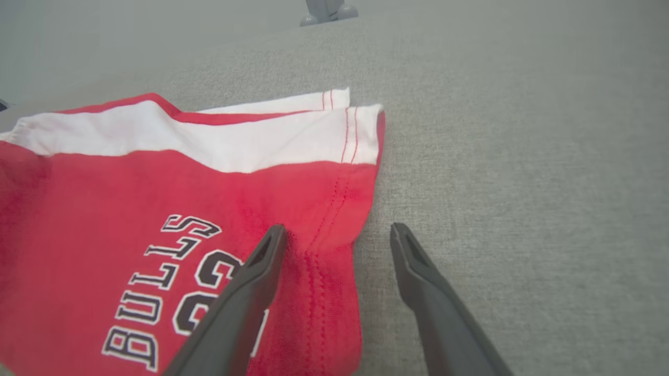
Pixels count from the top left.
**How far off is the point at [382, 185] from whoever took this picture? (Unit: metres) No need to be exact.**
0.13 m

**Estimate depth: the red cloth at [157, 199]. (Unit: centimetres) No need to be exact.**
13 cm

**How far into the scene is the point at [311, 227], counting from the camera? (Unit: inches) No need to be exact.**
4 in

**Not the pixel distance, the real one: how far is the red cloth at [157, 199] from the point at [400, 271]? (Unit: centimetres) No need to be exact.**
13 cm

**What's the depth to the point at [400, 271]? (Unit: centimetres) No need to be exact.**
9 cm

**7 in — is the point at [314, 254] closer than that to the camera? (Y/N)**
Y

